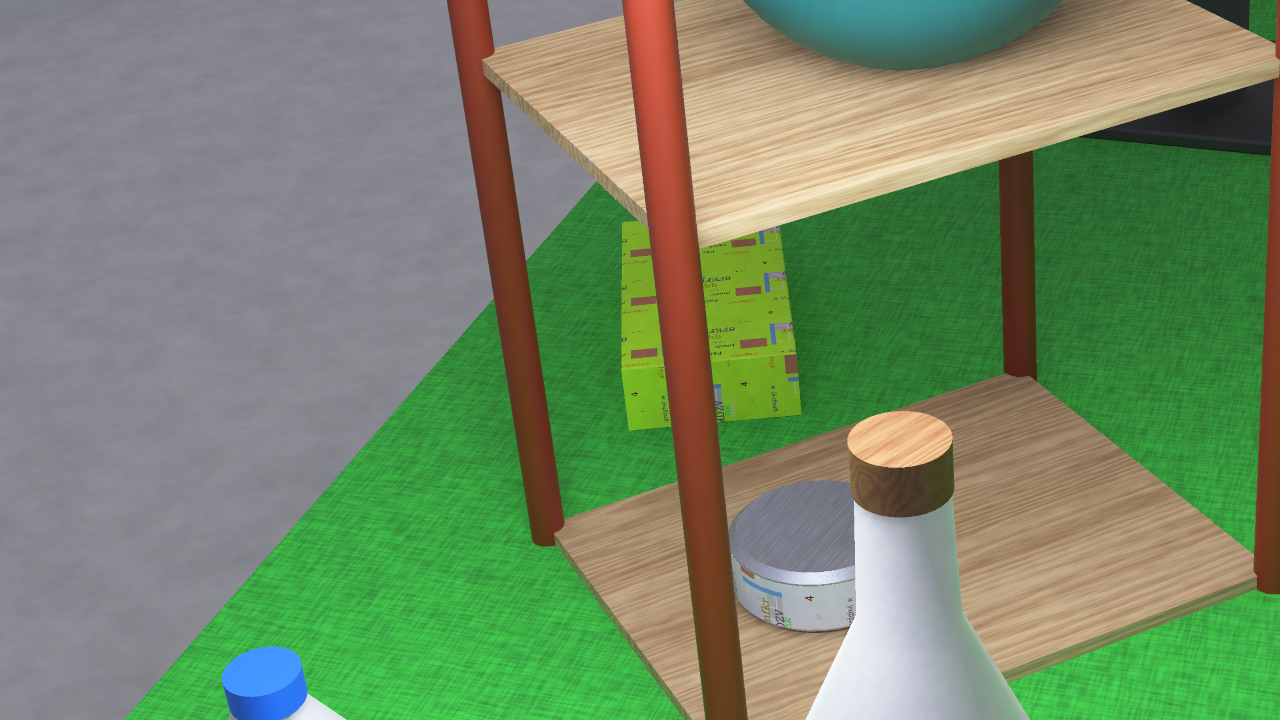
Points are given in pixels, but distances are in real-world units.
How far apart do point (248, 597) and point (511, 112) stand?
2215 millimetres

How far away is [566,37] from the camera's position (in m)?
1.01

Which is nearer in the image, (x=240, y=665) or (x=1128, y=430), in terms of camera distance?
(x=240, y=665)

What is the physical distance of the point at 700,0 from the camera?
1031mm

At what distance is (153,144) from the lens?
130.61 inches

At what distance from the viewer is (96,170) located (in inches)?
128.16

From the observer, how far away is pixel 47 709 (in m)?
2.13

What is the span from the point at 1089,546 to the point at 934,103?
0.28 meters

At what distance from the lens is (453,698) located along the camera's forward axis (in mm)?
1030

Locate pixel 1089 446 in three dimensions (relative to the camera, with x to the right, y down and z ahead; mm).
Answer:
(234, 45, 1143)

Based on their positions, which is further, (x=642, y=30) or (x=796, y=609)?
(x=796, y=609)

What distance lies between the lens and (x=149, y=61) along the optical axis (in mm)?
3621

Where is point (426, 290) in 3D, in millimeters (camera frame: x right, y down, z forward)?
(-274, -89, 2812)

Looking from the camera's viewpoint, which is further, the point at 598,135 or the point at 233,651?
the point at 233,651

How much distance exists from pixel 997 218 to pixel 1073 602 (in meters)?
0.42

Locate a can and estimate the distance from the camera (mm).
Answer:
[797, 557], 1025 mm

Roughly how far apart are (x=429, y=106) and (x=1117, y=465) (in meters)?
2.32

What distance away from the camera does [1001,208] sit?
45.85 inches
